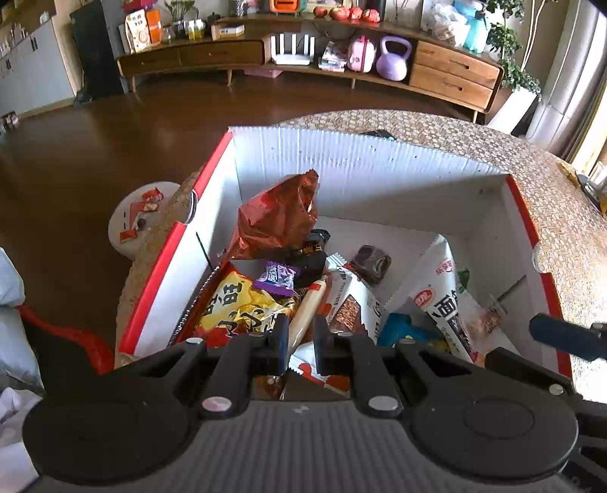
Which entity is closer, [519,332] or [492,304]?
[519,332]

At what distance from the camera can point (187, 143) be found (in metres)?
1.269

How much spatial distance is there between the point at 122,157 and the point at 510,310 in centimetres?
163.9

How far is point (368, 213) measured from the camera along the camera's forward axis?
0.300 m

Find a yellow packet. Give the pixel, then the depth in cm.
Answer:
(235, 307), 18.5 cm

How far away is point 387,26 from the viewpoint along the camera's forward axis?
3.791 ft

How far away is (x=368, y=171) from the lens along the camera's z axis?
257mm

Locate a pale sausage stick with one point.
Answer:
[309,303]

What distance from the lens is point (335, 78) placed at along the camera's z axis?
5.395 ft

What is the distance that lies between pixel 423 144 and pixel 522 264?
29.7 centimetres

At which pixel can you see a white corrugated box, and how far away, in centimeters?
(360,162), 25.1 centimeters

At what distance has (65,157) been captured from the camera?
50.97 inches

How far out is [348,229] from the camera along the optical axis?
30.6cm

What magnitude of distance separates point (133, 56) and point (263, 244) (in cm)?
214.5

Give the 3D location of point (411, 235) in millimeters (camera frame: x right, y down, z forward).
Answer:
(125, -19, 303)

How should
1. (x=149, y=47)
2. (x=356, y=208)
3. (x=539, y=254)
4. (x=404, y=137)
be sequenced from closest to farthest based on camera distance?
(x=539, y=254) < (x=356, y=208) < (x=404, y=137) < (x=149, y=47)

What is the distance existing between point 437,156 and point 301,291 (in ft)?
0.566

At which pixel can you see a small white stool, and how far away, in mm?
[117,218], 718 mm

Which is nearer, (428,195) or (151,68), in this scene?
(428,195)

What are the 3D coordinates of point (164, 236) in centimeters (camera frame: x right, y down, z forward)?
(-15.6, -1.8, 30.0)

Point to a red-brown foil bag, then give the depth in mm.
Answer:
[277, 215], 220 mm

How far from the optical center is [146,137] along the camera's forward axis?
1.321 meters
